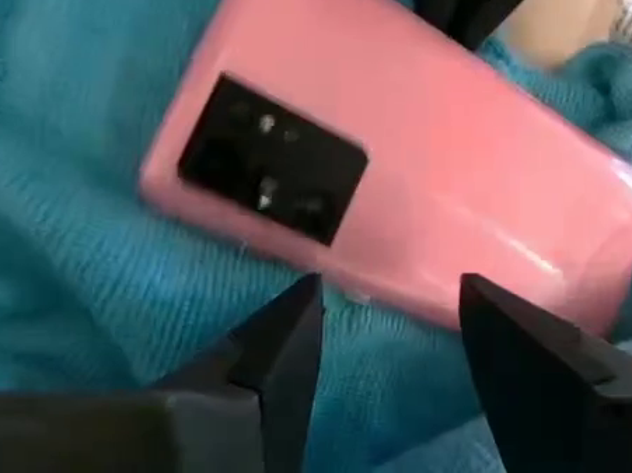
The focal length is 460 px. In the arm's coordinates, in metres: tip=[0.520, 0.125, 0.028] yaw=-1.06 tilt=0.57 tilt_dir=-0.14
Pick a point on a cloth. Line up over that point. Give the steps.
Cloth: at (24, 249)
Where the gripper would land: (387, 296)
Offset right in the image ≈ -0.082 m
Offset up in the image ≈ 0.011 m
Image right, in the arm's axes = (cos(yaw), sin(yaw)) = (cos(-1.06), sin(-1.06)) = (0.489, -0.872)
Image up, in the arm's axes = (-sin(yaw), cos(yaw)) = (0.872, 0.489)
Move = offset right × image right + offset up × image up = -0.082 × (0.489, -0.872) + 0.011 × (0.872, 0.489) = (-0.031, 0.077) m
Goal = tip + move = (0.520, 0.125) + (-0.031, 0.077) = (0.489, 0.202) m
Length of the move = √((-0.031)² + 0.077²) = 0.083 m
Lined up before moving (within 0.02 m)? 0.083 ≥ 0.02, so no
